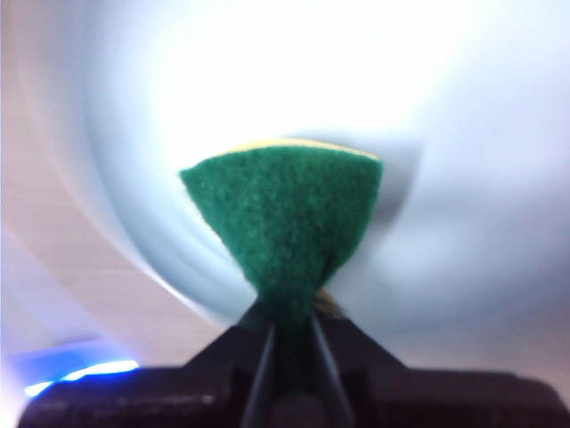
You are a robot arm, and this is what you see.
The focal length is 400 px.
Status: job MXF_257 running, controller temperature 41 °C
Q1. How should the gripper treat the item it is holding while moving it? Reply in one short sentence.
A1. Keep a steady, moderate grip on its pinched middle, since it is soft and squashes easily, and avoid knocking the dish.

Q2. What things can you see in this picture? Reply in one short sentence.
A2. A green and yellow sponge-like piece held in a dark gripper, a white round dish, a pale wooden-looking surface and something bright blue at the lower left.

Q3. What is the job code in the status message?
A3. MXF_257

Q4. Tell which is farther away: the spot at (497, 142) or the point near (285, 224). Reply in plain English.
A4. The spot at (497, 142) is farther.

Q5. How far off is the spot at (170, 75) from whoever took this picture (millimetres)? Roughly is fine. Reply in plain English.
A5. Around 188 millimeters.

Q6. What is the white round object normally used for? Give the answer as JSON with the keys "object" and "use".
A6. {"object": "white dish", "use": "holding or serving food"}

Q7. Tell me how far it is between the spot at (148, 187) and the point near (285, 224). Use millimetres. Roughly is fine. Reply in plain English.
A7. 126 millimeters

